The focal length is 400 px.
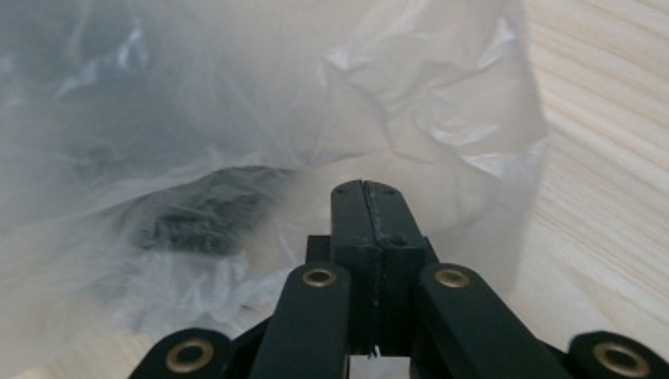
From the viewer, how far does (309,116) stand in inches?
6.38

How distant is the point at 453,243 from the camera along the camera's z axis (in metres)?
0.135

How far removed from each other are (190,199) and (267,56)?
2.71 inches

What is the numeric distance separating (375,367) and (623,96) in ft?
0.449

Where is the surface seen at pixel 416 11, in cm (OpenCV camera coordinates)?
(3.5, -7.7, 17.2)

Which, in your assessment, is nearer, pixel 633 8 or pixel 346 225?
pixel 346 225

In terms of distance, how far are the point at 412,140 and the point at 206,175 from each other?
8.3cm

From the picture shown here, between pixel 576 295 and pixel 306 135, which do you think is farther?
pixel 306 135

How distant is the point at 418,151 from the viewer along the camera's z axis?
5.84 inches

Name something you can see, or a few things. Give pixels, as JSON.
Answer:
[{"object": "film", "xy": [243, 107]}]

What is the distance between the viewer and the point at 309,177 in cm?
15.2

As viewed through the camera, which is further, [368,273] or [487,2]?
[487,2]

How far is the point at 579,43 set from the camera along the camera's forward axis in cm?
16.4

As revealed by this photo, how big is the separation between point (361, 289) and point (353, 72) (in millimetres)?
109

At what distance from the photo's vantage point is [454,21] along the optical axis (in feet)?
0.559

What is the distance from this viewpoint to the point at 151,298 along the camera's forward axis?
143 millimetres

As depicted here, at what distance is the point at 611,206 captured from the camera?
14.0cm

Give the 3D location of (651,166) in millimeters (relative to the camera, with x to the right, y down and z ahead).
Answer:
(113, -8, 143)
